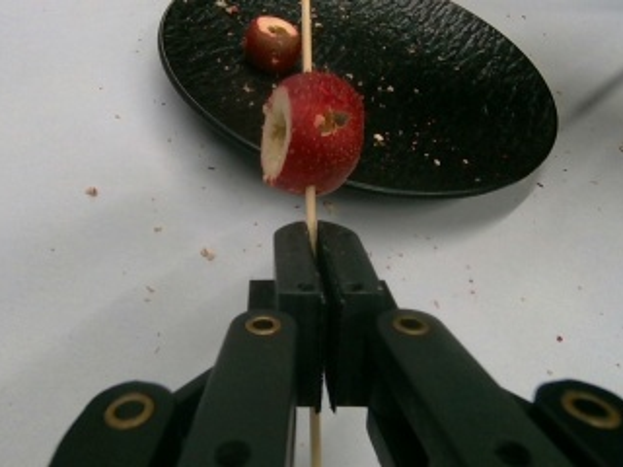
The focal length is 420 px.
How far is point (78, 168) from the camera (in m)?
0.176
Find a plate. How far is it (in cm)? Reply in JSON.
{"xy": [462, 115], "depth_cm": 22.1}
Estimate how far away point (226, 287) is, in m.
0.152
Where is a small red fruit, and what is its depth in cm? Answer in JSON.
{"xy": [312, 109], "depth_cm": 8.5}
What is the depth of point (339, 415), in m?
0.123
